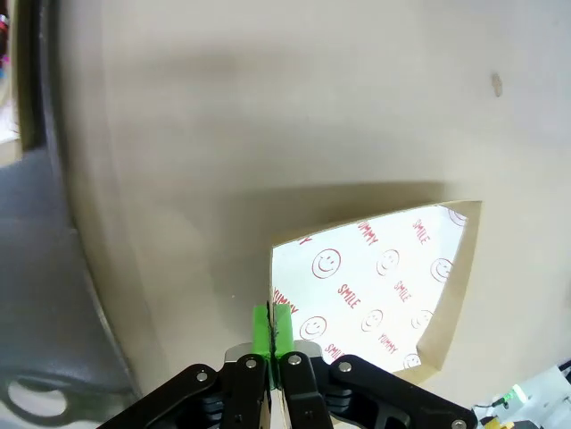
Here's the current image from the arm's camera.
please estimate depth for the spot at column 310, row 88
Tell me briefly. I'd estimate 156 mm.
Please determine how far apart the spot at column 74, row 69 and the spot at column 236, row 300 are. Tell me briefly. Just about 169 mm.
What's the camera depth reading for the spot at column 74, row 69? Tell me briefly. It's about 134 mm away.
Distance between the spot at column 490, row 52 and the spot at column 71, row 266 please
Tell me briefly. Best guess: 301 mm.
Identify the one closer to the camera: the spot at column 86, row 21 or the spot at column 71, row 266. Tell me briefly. I'd say the spot at column 86, row 21.
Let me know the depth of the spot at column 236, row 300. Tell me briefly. About 200 mm from the camera.
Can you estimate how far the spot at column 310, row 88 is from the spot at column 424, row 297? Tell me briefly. About 150 mm, straight-line.
